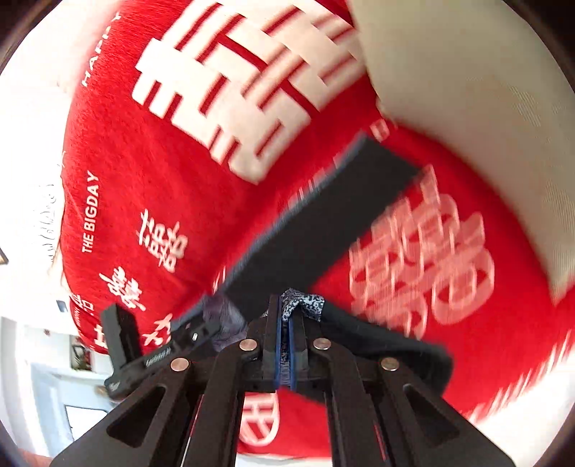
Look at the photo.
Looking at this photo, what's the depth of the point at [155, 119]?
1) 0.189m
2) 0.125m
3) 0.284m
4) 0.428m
3
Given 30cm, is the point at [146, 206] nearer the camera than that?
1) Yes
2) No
2
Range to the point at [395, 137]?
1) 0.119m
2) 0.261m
2
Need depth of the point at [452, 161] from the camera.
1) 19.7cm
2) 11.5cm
1
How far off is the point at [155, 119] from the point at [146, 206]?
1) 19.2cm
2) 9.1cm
1
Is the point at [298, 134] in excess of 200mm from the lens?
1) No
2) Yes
2
